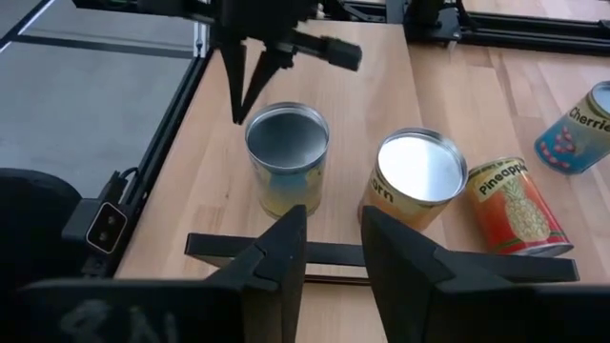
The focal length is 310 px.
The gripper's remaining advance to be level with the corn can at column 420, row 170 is 12 cm.
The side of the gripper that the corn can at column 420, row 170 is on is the right.
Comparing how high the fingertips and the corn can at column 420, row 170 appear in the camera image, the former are lower.
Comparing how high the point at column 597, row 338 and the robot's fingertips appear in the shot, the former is lower.
